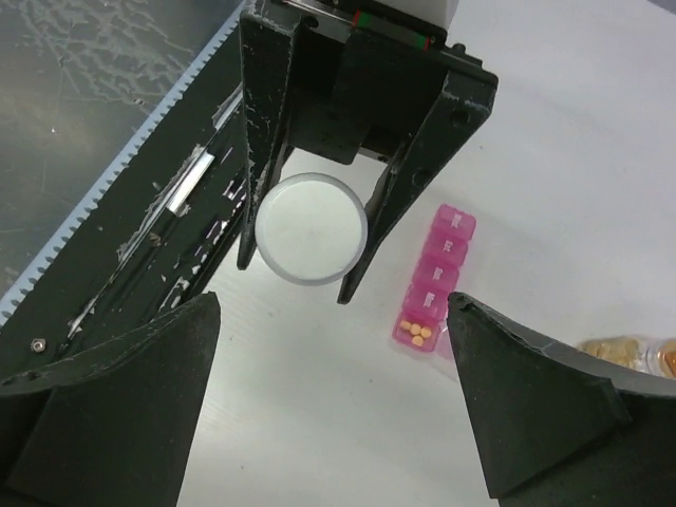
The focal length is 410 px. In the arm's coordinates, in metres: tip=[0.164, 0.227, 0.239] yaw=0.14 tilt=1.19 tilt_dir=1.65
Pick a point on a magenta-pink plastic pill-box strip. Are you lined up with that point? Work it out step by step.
Magenta-pink plastic pill-box strip: at (451, 231)
Going straight down, the gripper lands at: (295, 347)
Error right in the image ≈ 0.144 m
Error up in the image ≈ 0.109 m
Image right, in the arm's axes = (cos(yaw), sin(yaw)) = (cos(0.14), sin(0.14)) = (0.990, 0.140)
Image up, in the arm's axes = (-sin(yaw), cos(yaw)) = (-0.140, 0.990)
Move = error right · image right + error up · image up = 0.144 · (0.990, 0.140) + 0.109 · (-0.140, 0.990) = (0.127, 0.128) m
New position = tip + move = (0.164, 0.227) + (0.127, 0.128) = (0.291, 0.355) m
Length of the move = √(0.127² + 0.128²) = 0.180 m
Lined up (within 0.02 m)? 0.180 ≥ 0.02, so no
